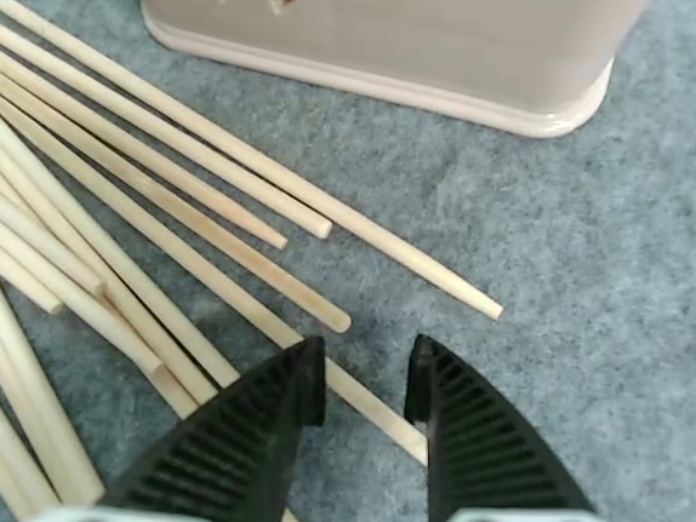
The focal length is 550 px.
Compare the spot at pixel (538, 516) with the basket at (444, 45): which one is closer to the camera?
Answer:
The spot at pixel (538, 516)
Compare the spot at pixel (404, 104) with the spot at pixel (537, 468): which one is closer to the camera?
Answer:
The spot at pixel (537, 468)
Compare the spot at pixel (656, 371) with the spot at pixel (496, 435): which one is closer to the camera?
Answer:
The spot at pixel (496, 435)
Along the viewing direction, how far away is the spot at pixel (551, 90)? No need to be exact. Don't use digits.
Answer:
One hundred thirty-six millimetres
